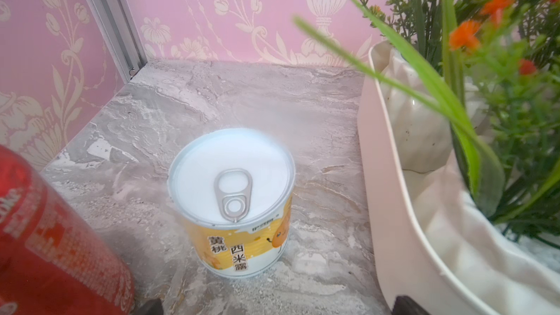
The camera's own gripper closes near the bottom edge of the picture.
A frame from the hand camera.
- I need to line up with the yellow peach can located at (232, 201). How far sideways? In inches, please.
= 1.0 to the left
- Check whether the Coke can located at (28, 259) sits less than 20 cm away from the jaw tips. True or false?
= true
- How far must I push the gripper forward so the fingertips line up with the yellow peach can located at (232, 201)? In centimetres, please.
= 4.7
